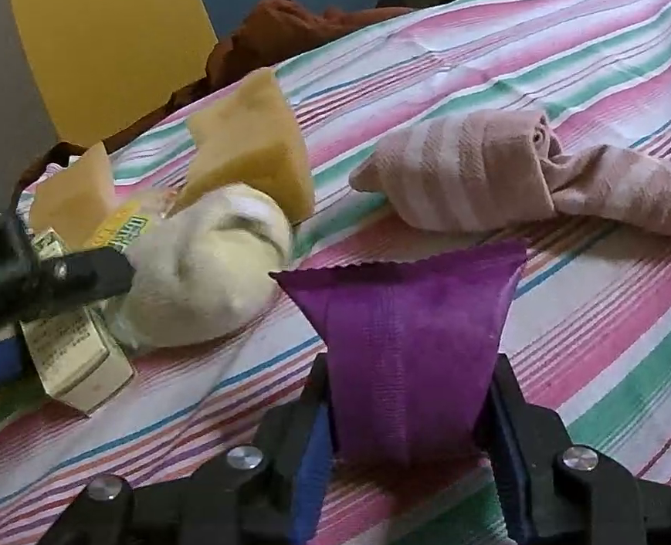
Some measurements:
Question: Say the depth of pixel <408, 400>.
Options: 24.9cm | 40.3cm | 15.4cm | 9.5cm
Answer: 9.5cm

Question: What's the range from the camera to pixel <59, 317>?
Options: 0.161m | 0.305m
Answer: 0.161m

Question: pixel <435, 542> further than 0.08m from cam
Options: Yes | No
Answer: Yes

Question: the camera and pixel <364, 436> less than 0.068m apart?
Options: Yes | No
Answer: No

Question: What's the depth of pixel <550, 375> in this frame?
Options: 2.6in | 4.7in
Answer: 4.7in

